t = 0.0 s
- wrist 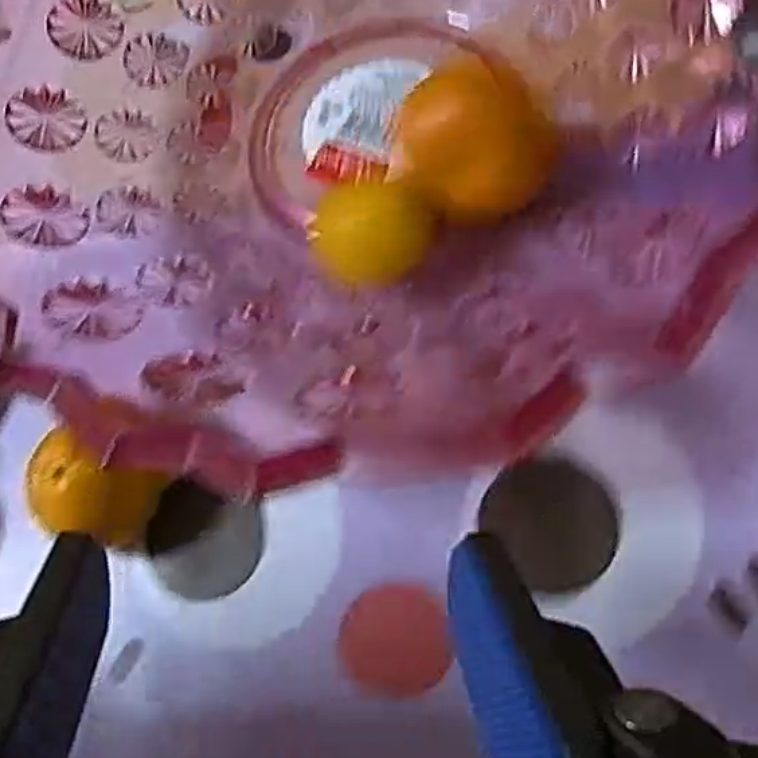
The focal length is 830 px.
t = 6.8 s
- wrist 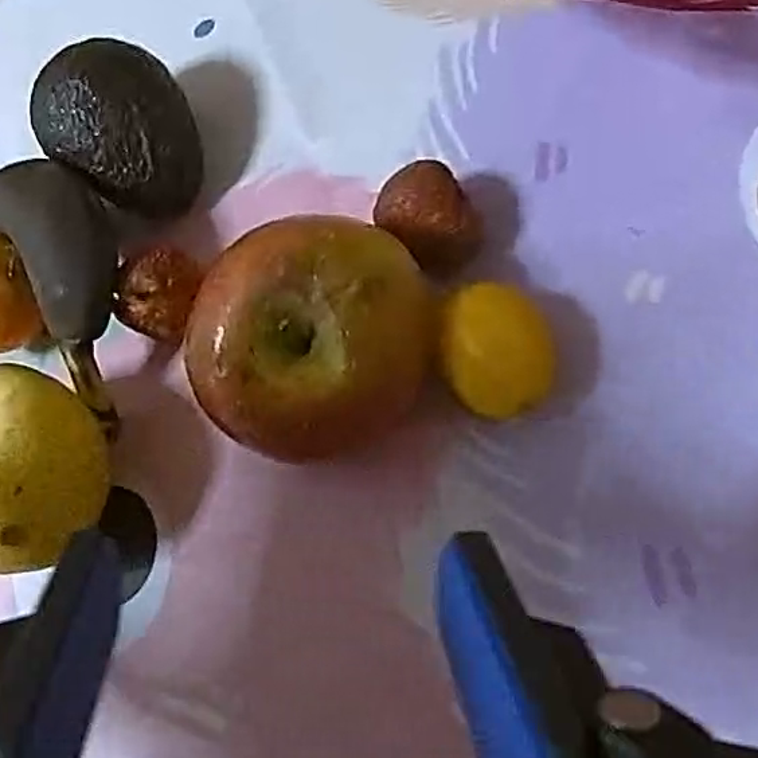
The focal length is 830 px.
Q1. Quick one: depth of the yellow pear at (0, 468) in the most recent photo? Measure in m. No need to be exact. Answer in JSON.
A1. {"estimate_m": 0.23}

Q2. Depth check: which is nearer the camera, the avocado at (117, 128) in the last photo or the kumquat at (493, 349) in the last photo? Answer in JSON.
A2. {"estimate": "kumquat"}

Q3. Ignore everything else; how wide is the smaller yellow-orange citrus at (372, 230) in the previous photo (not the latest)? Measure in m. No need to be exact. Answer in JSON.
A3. {"estimate_m": 0.03}

